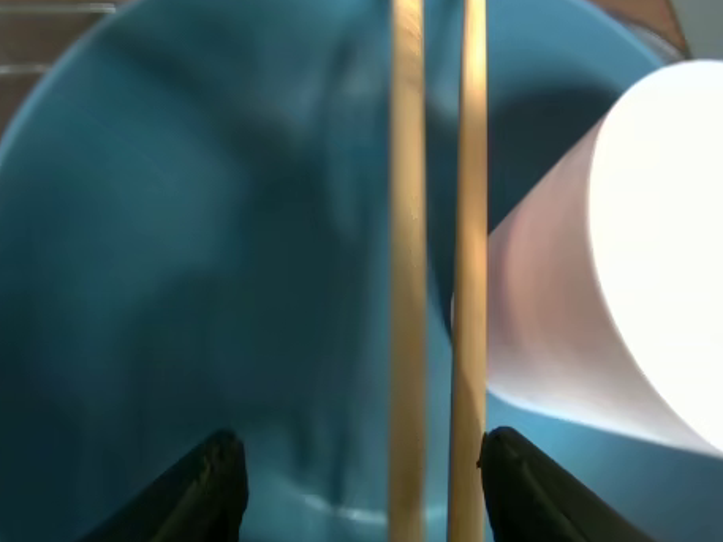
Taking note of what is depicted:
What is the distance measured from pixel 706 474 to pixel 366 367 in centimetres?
9.7

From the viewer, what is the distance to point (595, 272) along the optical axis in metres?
0.084

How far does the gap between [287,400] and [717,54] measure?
8.98 inches

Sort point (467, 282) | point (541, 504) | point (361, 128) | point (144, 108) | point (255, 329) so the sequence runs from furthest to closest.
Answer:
point (361, 128) > point (255, 329) > point (144, 108) > point (467, 282) > point (541, 504)

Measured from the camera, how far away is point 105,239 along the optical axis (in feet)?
0.423

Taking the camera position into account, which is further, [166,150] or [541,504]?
[166,150]

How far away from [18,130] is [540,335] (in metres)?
0.114

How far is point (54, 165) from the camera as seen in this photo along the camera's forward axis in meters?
0.113

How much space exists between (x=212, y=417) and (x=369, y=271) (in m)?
0.064

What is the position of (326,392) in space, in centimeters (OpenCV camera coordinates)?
(-1.0, 3.6, 15.0)

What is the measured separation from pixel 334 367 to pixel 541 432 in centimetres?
6.9

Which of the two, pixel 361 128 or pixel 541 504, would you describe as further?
pixel 361 128

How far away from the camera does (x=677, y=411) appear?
8.1cm

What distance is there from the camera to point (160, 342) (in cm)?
13.9

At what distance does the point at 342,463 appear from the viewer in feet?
0.479

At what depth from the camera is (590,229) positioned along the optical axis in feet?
0.281

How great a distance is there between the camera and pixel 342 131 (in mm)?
169

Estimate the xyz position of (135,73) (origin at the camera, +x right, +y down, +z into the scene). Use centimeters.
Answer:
(-5.5, -4.8, 12.4)

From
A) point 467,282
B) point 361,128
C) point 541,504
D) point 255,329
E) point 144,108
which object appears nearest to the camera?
point 541,504

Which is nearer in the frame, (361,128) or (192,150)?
(192,150)

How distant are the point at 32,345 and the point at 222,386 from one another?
5.0 cm

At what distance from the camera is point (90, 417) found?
0.118 metres

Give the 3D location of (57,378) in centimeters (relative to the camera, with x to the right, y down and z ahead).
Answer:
(-6.7, 2.4, 11.3)
